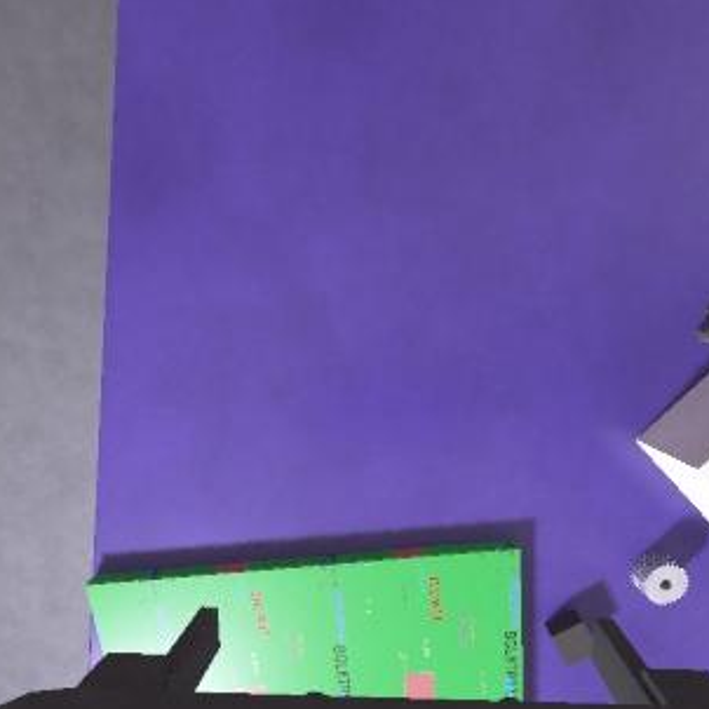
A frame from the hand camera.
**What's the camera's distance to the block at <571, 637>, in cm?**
About 26.2 centimetres.

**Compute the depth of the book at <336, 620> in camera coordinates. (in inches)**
About 10.8 inches.

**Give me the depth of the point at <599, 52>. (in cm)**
About 26.2 centimetres.

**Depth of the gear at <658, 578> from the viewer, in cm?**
About 25.5 centimetres.

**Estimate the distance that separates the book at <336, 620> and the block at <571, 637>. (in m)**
About 0.135 metres.

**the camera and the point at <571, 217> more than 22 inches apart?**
No.

